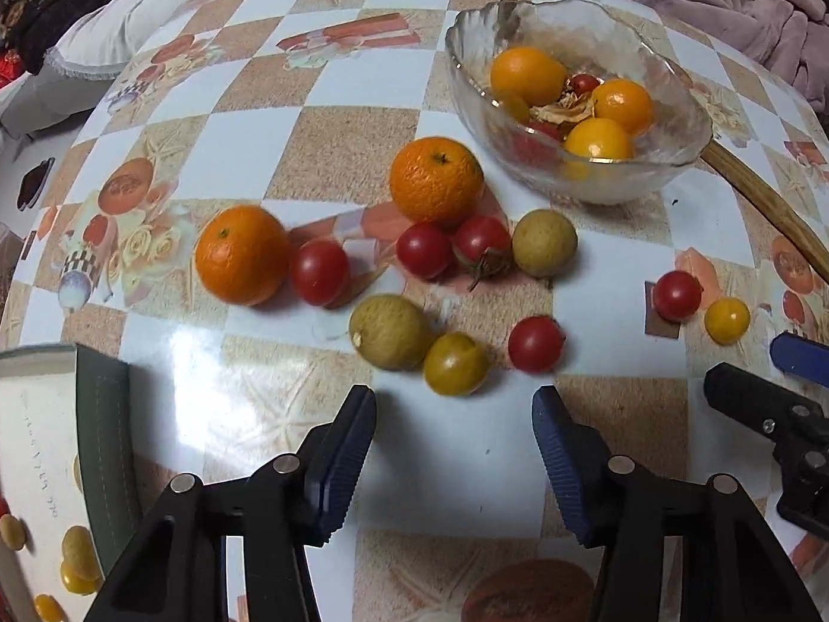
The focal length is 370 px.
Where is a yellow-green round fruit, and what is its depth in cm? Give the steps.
Position in the image: (545, 237)
Opposite edges: (545, 209), (545, 277)
Apparent span = 277 - 209 = 68 px
Actual span ≈ 2.5 cm
Distance = focal length * actual span / apparent span = 370 * 2.5 / 68 = 13.6 cm
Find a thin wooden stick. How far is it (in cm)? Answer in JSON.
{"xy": [750, 183], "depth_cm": 16.8}
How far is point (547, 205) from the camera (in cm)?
15.7
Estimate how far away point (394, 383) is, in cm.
12.8
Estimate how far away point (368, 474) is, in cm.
11.6
